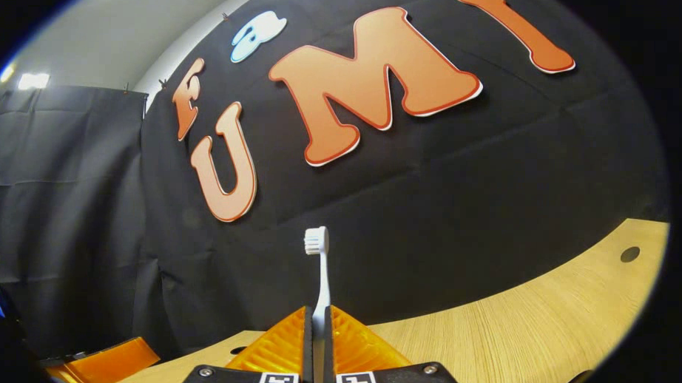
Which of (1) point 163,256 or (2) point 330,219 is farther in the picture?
(1) point 163,256

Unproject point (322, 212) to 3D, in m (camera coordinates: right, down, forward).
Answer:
(-0.038, 0.051, 0.499)

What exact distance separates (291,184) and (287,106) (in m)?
0.214

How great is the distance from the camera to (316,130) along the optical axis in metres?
0.486

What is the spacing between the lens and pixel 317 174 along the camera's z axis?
1.641 ft

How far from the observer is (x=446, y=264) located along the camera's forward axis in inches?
15.63

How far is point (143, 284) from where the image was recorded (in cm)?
65.3

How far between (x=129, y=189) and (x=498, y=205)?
1.343m

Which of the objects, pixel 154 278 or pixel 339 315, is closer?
pixel 339 315

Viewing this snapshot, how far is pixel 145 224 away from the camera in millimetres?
795

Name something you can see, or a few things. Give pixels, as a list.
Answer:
- toothbrush [320, 282]

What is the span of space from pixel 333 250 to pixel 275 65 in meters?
0.545

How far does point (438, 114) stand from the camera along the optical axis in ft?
1.266

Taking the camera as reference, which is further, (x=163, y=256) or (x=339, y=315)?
(x=163, y=256)

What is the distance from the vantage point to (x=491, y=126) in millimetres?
345

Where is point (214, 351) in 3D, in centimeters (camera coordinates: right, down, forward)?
(-37.7, 56.5, 49.6)

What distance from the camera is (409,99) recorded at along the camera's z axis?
400 millimetres

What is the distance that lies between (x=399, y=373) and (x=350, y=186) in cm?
41.8
